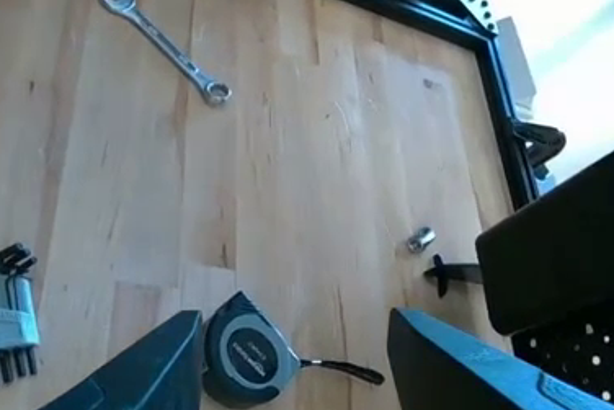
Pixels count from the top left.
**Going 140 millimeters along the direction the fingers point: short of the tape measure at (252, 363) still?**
yes

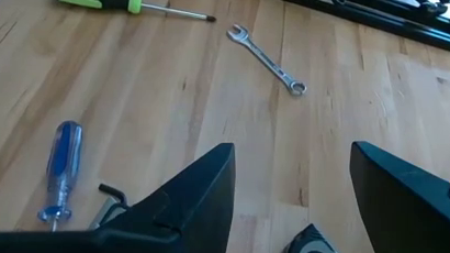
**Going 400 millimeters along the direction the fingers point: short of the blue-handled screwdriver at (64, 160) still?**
no

